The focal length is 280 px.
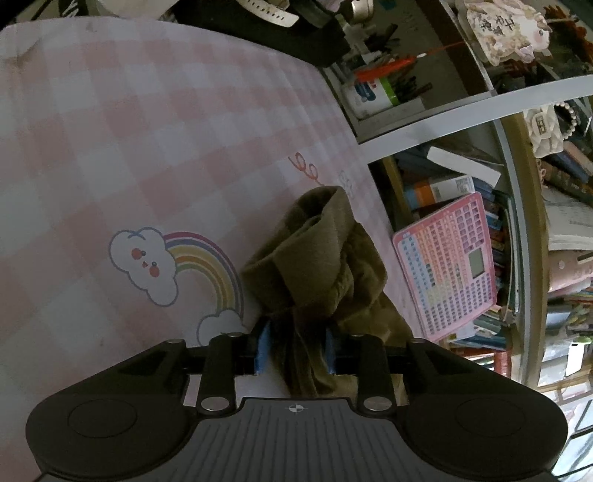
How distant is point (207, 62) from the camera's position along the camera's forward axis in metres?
0.18

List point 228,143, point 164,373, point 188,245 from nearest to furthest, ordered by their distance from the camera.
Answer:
point 164,373 → point 188,245 → point 228,143

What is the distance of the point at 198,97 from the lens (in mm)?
166

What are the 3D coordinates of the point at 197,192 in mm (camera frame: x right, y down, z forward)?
(-58, -37, 152)

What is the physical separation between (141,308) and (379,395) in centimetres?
10.3

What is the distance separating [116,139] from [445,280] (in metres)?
0.59

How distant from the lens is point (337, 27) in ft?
1.23

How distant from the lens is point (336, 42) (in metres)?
0.38

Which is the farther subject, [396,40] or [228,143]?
[396,40]

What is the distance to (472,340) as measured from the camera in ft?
2.15

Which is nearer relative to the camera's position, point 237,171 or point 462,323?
point 237,171

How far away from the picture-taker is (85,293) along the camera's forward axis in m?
0.09

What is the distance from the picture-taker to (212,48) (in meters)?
0.19

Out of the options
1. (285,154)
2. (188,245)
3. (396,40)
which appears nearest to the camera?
(188,245)

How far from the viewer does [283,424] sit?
2.09 inches

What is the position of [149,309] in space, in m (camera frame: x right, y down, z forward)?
(-0.068, 0.025, 0.113)

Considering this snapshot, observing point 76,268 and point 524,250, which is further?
point 524,250

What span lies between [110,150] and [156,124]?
1.47 inches

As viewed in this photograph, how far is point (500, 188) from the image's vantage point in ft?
1.63

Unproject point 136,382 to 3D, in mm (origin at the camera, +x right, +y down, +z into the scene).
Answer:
(-45, 35, 62)

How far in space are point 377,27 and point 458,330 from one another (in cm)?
79.2

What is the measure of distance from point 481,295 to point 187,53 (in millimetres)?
697

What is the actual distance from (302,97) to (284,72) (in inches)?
1.65
